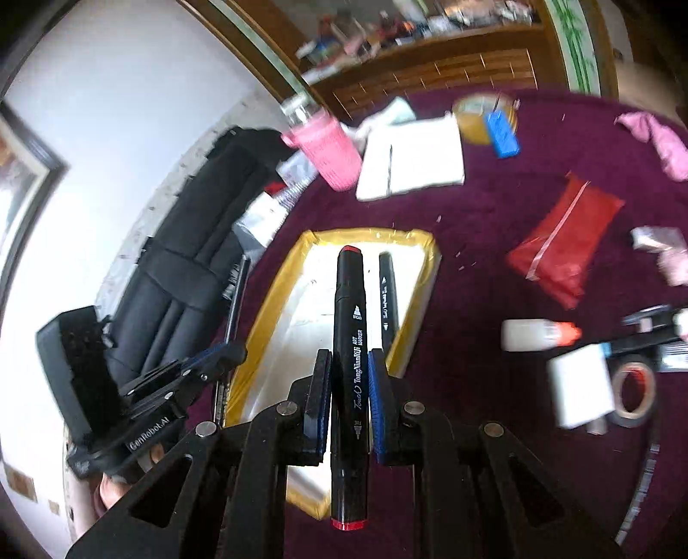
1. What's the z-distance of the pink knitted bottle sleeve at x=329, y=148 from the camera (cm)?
~37.7 cm.
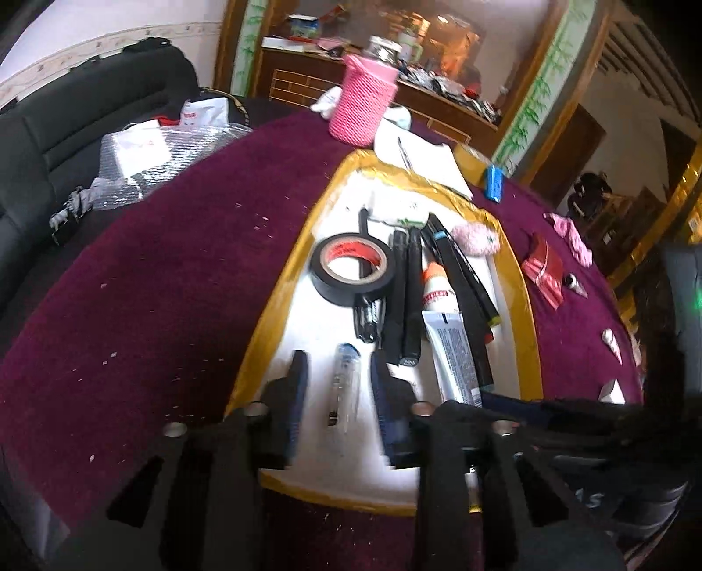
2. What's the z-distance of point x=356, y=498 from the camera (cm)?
~11.2 cm.
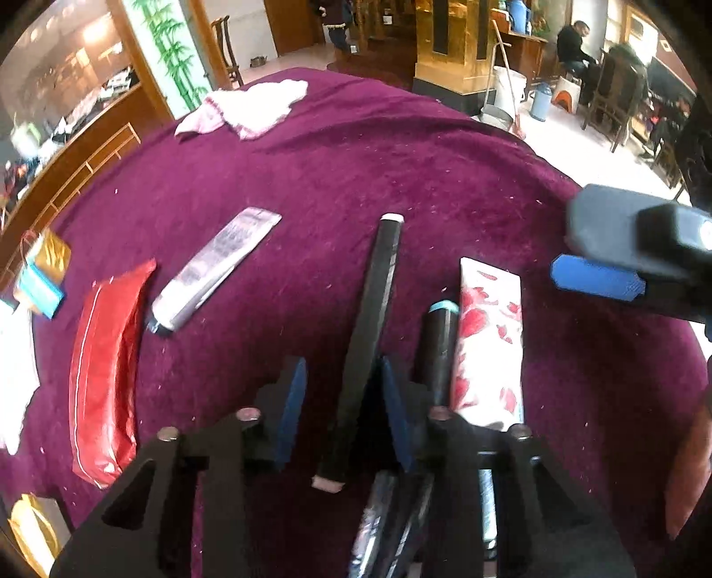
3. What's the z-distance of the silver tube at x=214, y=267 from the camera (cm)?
~16.0 cm.
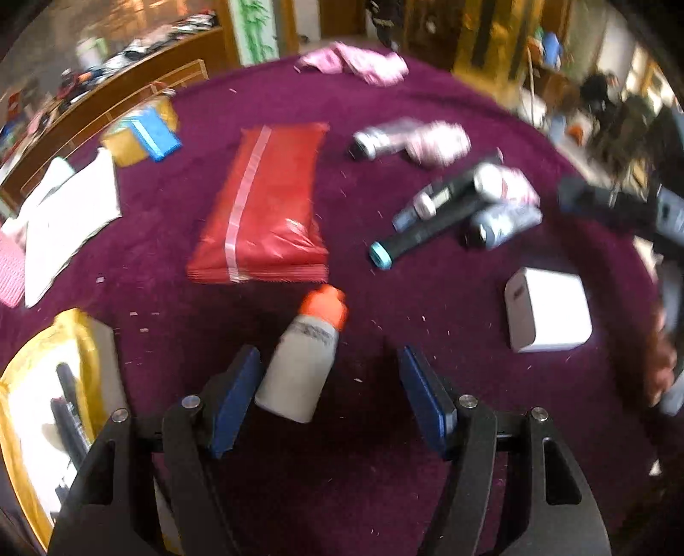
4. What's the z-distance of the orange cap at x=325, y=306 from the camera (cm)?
~13.2 cm.
